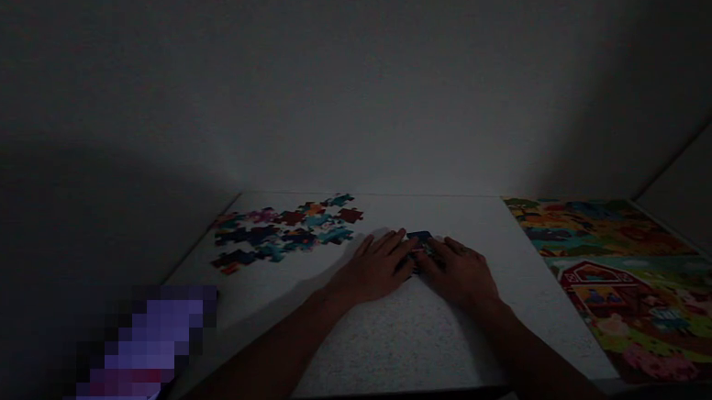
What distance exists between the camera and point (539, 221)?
1.706ft

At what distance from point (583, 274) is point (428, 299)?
0.878 ft

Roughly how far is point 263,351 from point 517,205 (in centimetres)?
56.1

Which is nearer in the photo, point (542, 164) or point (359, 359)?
point (359, 359)

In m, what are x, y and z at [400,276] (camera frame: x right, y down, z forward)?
(0.065, 0.144, 0.391)

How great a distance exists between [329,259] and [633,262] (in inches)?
20.74

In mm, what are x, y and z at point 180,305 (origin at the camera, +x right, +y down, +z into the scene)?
(-204, 171, 386)

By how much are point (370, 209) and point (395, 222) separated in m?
0.07

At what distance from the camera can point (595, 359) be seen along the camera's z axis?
0.27 m

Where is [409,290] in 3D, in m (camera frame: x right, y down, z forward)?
(0.077, 0.172, 0.391)

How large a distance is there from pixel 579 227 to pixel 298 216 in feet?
1.84

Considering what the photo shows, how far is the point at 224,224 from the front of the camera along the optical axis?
572 millimetres

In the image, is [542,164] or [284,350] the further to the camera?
[542,164]

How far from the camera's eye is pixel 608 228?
49.0 centimetres

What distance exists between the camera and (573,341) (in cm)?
29.6

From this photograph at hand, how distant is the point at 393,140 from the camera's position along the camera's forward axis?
63.9cm

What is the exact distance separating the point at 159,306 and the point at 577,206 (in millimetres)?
763

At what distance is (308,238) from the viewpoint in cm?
51.5

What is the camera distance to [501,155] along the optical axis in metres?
0.59

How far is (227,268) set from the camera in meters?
0.47
